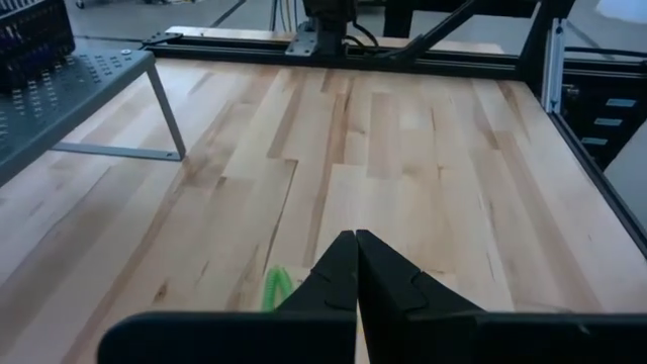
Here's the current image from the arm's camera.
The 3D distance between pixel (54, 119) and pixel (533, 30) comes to 666 mm.
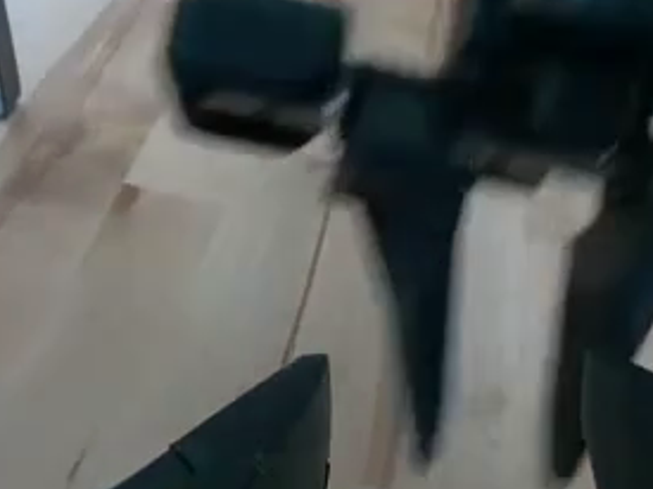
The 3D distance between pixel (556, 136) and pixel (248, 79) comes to 73 mm.
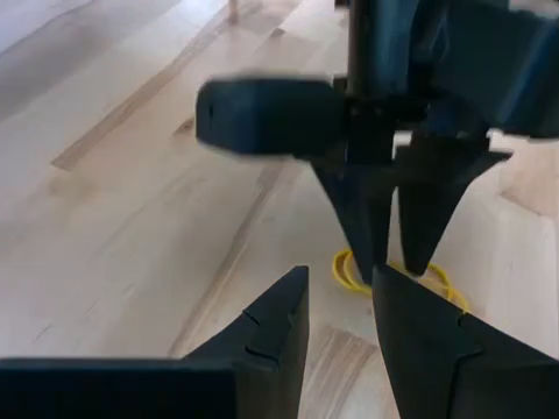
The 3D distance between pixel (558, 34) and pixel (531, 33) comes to 8 mm.
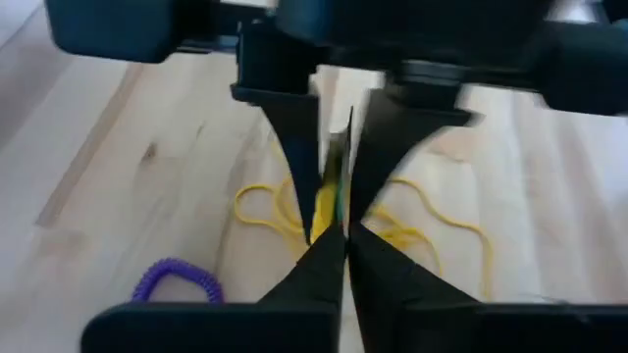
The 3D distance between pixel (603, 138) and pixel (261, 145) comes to 339 mm.
